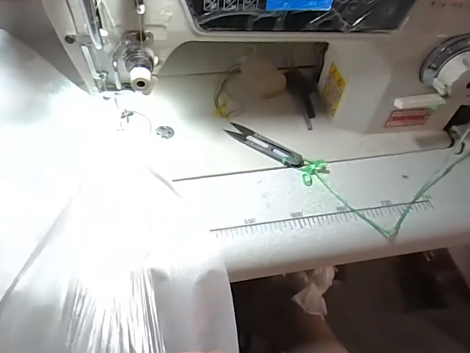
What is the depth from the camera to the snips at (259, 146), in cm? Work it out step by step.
Edge pixels: (224, 129), (299, 167)
Actual size across the view ≈ 9.9 cm
Size in pixels = √((299 - 224)² + (167 - 129)²) = 84 px
Focal length ≈ 370 px
Depth = focal length × actual size / size in pixels = 370 × 9.9 / 84 = 43.6 cm
